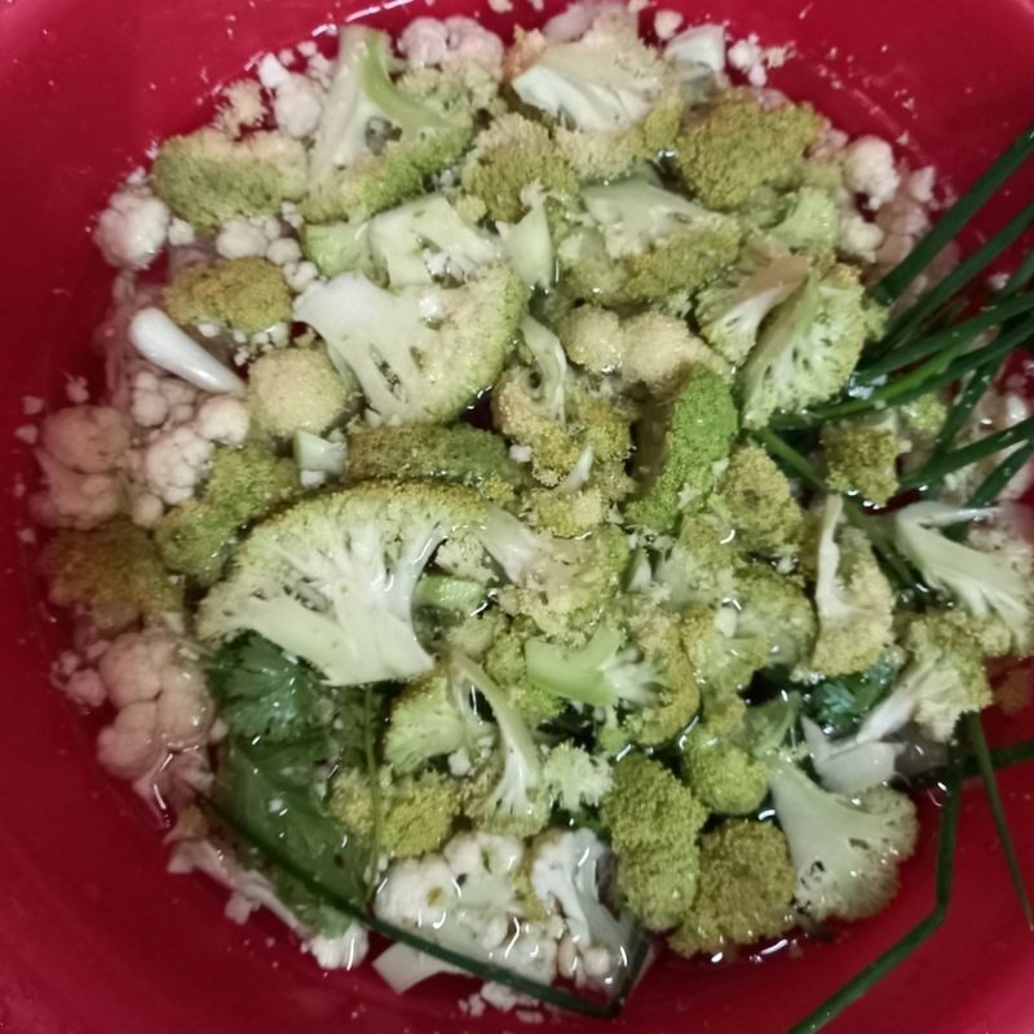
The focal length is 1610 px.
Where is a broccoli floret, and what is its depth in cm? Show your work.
Pixel: (340, 578)
Edges: (203, 640), (482, 506)
Apparent span = √((482 − 203)² + (640 − 506)²) = 310 px
Physical span ≈ 7.1 cm
Depth = focal length × physical span / apparent span = 1610 × 7.1 / 310 = 36.9 cm
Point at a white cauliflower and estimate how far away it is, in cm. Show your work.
Pixel: (151, 701)
Edges: (138, 778), (162, 628)
Apparent span = √((162 − 138)² + (778 − 628)²) = 152 px
Physical span ≈ 3.5 cm
Depth = focal length × physical span / apparent span = 1610 × 3.5 / 152 = 37.1 cm
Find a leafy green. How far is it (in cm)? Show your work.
Pixel: (266, 690)
Edges: (208, 663), (331, 719)
Apparent span = √((331 − 208)² + (719 − 663)²) = 135 px
Physical span ≈ 3.1 cm
Depth = focal length × physical span / apparent span = 1610 × 3.1 / 135 = 37.0 cm
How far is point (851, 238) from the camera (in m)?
0.393
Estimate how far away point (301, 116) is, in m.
0.395
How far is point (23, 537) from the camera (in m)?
0.384
